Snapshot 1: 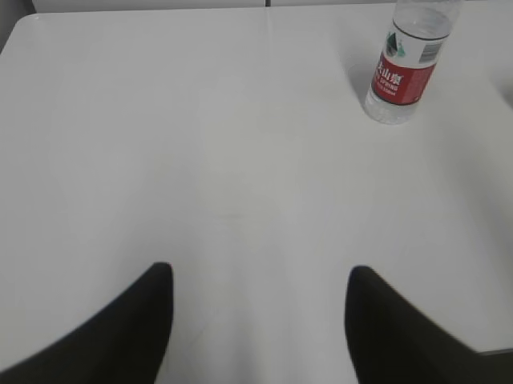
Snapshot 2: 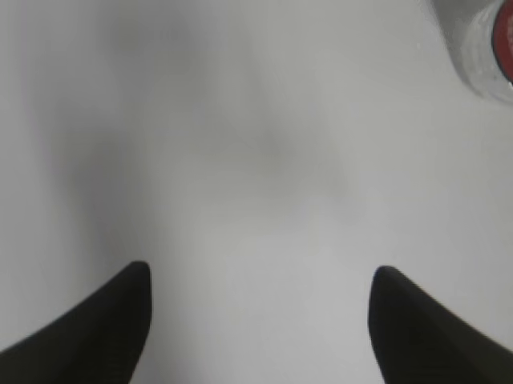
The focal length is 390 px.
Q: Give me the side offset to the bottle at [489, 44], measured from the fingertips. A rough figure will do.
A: right by 12 cm
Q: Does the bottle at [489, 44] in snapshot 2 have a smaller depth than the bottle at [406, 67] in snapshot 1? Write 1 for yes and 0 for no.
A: 1
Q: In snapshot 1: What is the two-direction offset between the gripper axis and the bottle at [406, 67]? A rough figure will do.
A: right by 15 cm / up by 3 cm
